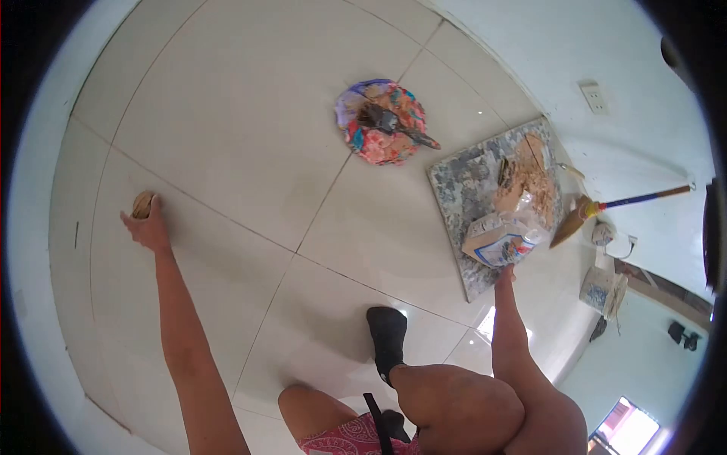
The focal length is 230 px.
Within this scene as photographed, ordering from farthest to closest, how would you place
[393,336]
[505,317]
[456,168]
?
[393,336], [456,168], [505,317]

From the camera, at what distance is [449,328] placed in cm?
64.0

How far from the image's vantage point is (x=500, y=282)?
0.544 m

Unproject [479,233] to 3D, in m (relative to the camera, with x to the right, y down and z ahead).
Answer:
(0.276, -0.007, 0.516)

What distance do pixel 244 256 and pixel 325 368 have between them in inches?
15.10

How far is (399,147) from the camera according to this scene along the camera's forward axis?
18.71 inches

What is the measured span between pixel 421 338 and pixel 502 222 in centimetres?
38.2

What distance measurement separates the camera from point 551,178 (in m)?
0.637

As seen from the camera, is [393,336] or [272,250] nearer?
[272,250]

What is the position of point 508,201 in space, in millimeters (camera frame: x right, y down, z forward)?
(425, -103, 596)

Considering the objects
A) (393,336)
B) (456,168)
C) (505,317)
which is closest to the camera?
(505,317)

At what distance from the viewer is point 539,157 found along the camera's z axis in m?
0.586

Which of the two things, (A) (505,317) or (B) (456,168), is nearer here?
(A) (505,317)

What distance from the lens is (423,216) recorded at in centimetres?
53.6

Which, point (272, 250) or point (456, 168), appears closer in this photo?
point (272, 250)

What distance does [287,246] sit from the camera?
469 millimetres

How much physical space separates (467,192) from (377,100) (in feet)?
1.030

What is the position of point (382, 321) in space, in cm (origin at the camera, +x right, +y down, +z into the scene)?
(4.3, 21.8, 56.8)

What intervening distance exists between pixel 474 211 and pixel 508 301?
9.83 inches

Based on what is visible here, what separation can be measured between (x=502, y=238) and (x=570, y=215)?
1.980 ft

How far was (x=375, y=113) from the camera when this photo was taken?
0.413m

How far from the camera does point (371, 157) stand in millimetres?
465

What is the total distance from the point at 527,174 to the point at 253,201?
2.443ft
